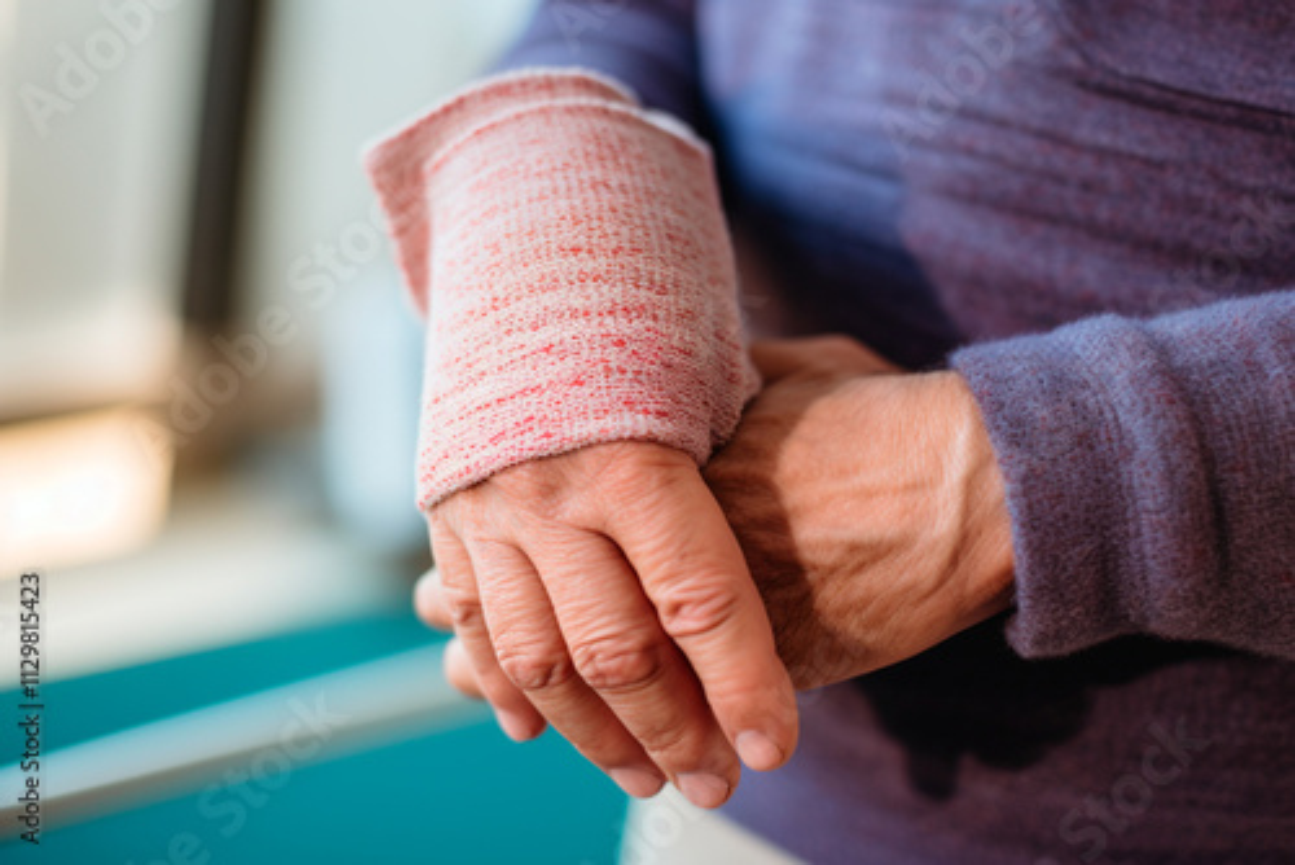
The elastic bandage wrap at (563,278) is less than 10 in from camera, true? no
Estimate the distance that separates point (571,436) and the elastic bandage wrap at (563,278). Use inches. about 2 in
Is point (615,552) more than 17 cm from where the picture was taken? yes
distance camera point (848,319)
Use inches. about 22 in
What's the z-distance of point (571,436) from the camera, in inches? about 15 in
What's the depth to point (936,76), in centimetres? about 51 cm
